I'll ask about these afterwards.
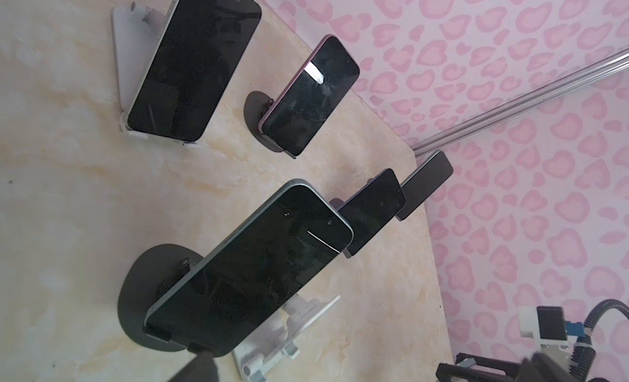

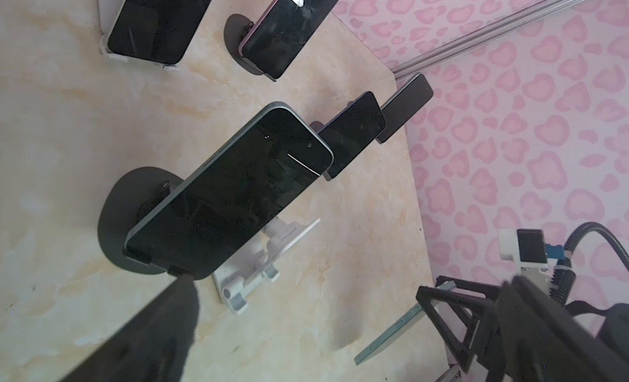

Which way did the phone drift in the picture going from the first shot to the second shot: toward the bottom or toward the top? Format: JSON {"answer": "toward the top"}
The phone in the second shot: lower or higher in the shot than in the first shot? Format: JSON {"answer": "higher"}
